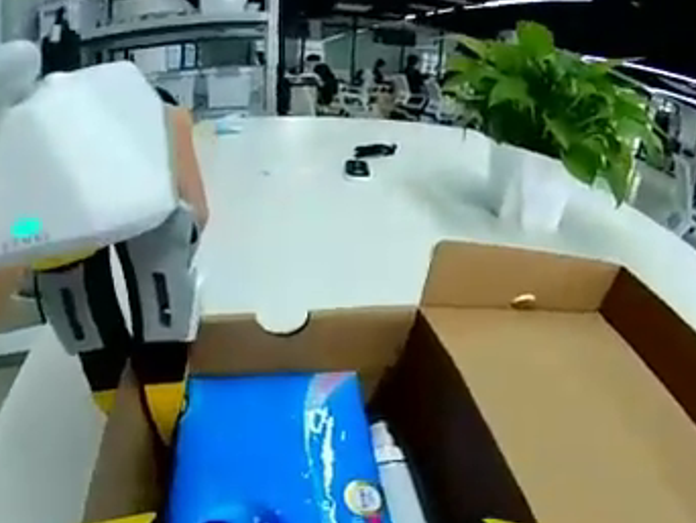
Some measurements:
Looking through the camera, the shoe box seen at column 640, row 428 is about 6.6 inches away.
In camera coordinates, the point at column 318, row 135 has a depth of 47.4 inches.
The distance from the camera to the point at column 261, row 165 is 33.7 inches.
